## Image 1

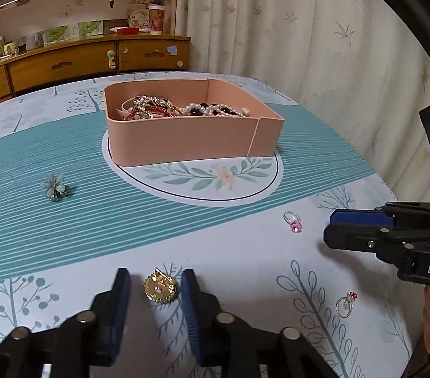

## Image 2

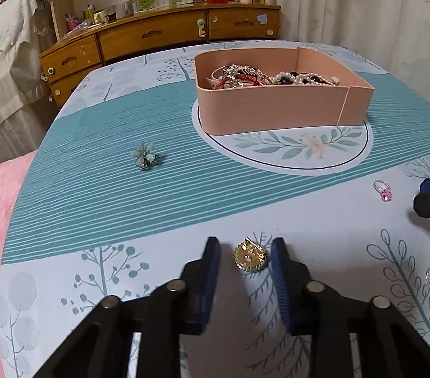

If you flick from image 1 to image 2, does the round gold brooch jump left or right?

right

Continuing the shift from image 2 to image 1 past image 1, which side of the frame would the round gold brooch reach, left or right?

left

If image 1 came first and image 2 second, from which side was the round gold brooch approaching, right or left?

left

